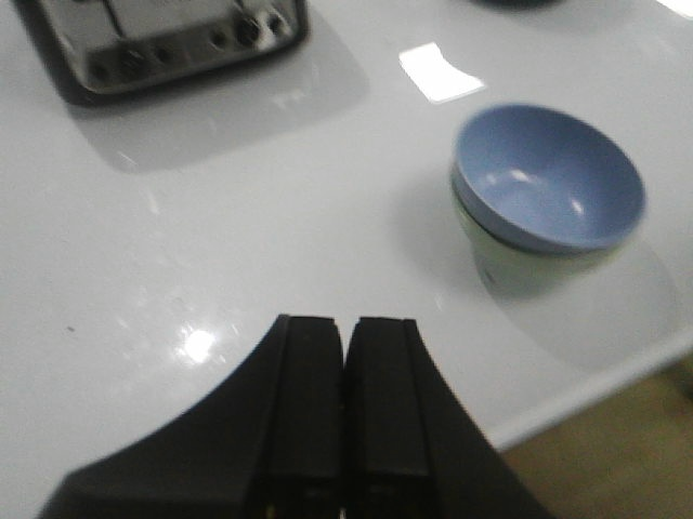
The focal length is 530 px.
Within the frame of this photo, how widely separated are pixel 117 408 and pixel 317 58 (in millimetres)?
408

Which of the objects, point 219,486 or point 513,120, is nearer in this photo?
point 219,486

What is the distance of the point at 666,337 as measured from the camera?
37.3cm

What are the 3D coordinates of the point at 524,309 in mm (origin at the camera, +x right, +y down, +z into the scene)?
(129, 54, 388)

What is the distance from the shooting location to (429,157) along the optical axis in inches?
19.29

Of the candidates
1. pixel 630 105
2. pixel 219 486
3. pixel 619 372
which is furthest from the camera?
pixel 630 105

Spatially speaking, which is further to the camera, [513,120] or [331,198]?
[331,198]

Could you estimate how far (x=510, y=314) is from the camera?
1.267 ft

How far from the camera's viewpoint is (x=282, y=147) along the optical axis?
19.81 inches

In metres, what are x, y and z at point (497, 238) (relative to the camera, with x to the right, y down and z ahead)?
(0.100, 0.002, 0.356)

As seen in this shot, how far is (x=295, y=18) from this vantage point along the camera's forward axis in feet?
1.801

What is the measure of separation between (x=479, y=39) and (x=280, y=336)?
0.579m

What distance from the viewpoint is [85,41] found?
48.2cm

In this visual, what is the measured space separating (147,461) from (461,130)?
1.140ft

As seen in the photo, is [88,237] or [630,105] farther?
[630,105]

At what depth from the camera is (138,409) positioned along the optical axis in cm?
35.0

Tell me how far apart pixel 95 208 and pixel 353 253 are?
0.229 metres

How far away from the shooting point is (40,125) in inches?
20.92

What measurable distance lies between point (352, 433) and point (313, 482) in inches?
0.56

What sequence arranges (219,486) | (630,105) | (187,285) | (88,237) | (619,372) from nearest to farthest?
(219,486) → (619,372) → (187,285) → (88,237) → (630,105)

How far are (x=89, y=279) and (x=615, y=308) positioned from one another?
15.59 inches

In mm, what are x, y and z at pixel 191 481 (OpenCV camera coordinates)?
(-18, 29, 63)

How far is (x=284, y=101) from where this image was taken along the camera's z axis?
1.792ft
